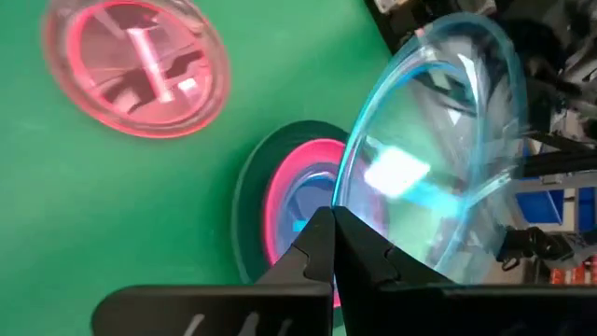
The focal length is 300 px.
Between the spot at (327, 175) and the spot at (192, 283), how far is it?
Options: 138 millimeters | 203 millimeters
203 millimeters

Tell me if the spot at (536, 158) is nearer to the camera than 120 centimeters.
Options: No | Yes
Yes

